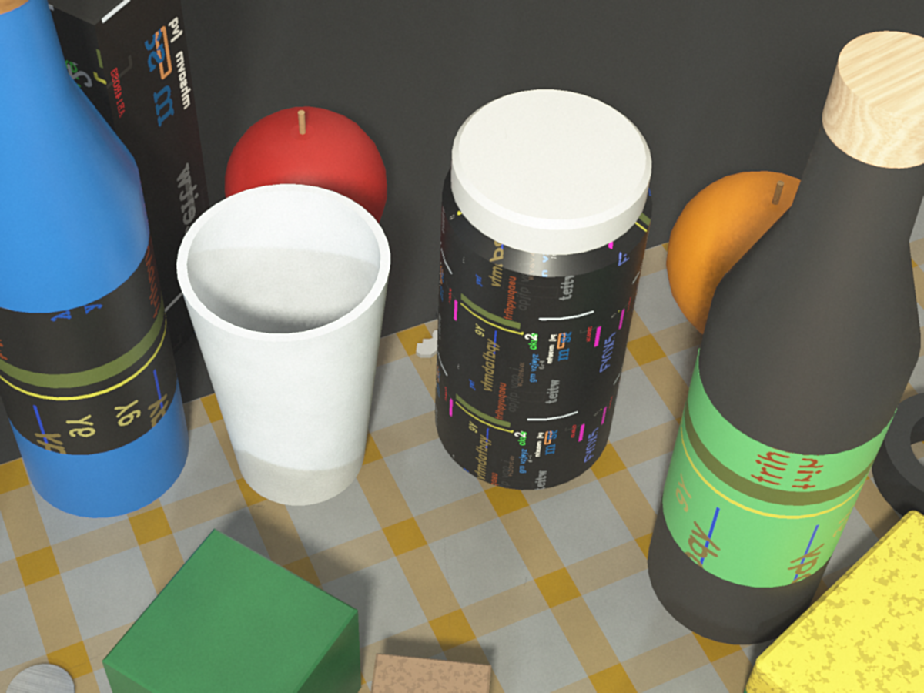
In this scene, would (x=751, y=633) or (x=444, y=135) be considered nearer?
(x=751, y=633)

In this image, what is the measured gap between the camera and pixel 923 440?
56.8 cm

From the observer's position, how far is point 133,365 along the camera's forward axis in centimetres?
48.1

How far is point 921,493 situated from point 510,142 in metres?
0.204

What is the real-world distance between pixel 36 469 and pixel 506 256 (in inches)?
7.55

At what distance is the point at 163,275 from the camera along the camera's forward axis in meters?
0.548

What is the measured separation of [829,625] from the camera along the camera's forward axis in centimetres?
48.5

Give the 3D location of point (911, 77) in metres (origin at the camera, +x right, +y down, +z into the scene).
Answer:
(0.106, -0.064, 0.349)

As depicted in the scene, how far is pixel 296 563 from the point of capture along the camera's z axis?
1.724 ft

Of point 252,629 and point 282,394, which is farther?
point 282,394

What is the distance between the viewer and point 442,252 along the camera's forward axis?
481 millimetres

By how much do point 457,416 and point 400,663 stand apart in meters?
0.096

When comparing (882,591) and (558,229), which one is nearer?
(558,229)

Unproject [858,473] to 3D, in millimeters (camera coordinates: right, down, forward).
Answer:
(118, 38, 440)

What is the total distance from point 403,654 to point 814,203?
0.724 ft

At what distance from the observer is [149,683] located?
0.435 m

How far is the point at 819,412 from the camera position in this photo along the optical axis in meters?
0.406
